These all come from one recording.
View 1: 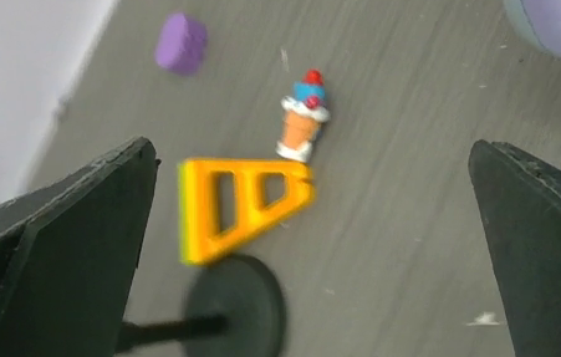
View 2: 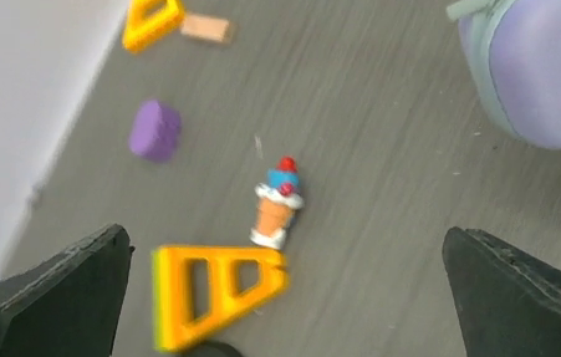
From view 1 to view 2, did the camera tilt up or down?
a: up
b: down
a
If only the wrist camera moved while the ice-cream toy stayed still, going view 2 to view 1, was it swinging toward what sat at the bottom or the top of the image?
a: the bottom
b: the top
a
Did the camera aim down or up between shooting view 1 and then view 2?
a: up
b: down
a
